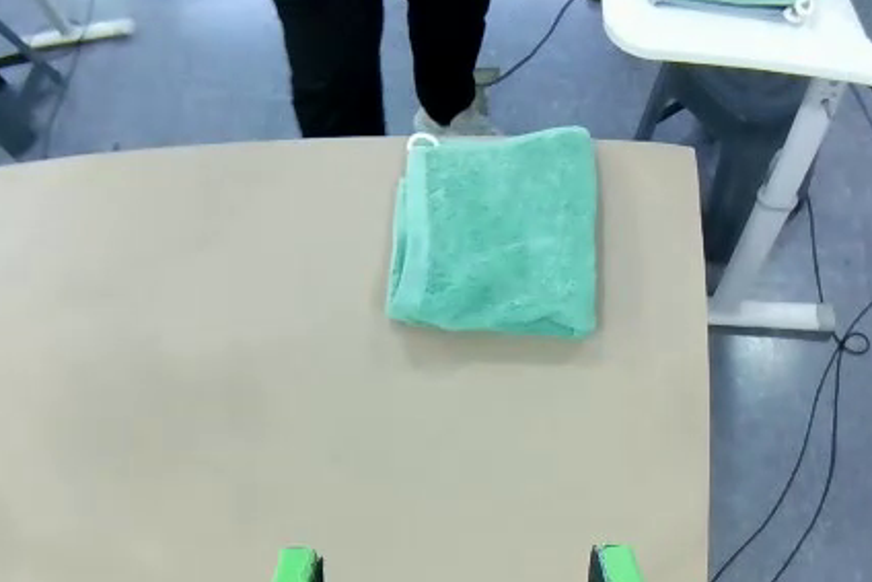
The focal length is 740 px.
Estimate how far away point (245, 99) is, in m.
1.87
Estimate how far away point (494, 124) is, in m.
1.72
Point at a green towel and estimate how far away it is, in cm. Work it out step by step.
Location: (492, 214)
Opposite edges: (392, 229), (594, 232)
Size in the image = √((594 - 392)² + (232 - 229)²) = 202 px
Physical size ≈ 16.8 cm
Depth = focal length × physical size / size in the image = 740 × 16.8 / 202 = 61.5 cm
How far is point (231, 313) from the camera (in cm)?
63.0
